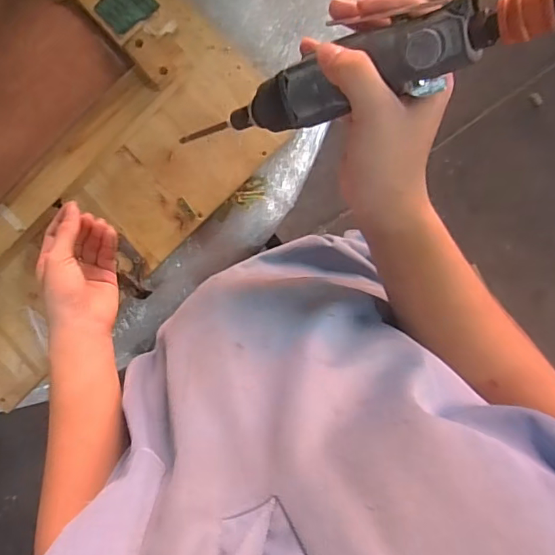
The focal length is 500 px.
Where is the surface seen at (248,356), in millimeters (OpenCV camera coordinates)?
(-22, 54, 336)

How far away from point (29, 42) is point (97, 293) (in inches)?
11.83

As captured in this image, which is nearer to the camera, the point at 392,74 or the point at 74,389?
the point at 392,74

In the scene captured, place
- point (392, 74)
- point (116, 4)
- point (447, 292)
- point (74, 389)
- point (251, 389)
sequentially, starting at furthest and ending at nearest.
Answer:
point (116, 4), point (74, 389), point (447, 292), point (392, 74), point (251, 389)

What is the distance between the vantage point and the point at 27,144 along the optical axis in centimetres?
54.7

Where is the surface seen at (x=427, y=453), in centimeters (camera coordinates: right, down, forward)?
(6.0, 7.3, 21.5)

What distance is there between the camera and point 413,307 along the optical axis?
38.7 centimetres

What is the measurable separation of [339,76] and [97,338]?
308 millimetres

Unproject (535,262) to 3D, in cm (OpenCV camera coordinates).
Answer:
(69.0, -3.5, 148.6)

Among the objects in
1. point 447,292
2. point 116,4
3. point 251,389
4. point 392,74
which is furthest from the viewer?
point 116,4

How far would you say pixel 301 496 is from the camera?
20.0cm

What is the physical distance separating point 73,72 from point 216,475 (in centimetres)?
49.8

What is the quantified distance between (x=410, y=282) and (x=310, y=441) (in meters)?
0.180

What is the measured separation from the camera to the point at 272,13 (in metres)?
0.630

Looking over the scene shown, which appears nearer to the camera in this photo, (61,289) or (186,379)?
(186,379)

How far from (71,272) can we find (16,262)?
209mm

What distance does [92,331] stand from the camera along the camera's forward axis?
45.7 cm

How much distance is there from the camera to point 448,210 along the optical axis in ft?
4.783

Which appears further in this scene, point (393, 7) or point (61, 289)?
point (61, 289)

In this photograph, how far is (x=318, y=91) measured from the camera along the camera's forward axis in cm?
36.9

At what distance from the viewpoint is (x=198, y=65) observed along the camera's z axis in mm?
613

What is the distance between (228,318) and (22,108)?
1.197 ft

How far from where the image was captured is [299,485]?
0.679 feet
